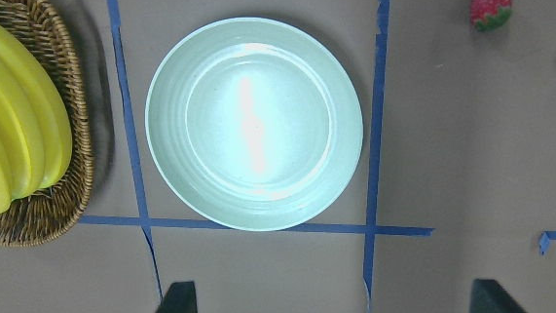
### Looking at the plate near 254,128 and the red strawberry near 490,8, which would be longer if you measured them in real life?
the plate

### To get the plate near 254,128 over to the red strawberry near 490,8, would it have to go right or left in the image?
right

### Hey, in this wrist-cam shot, is the red strawberry near 490,8 down or up from the plate near 254,128?
up

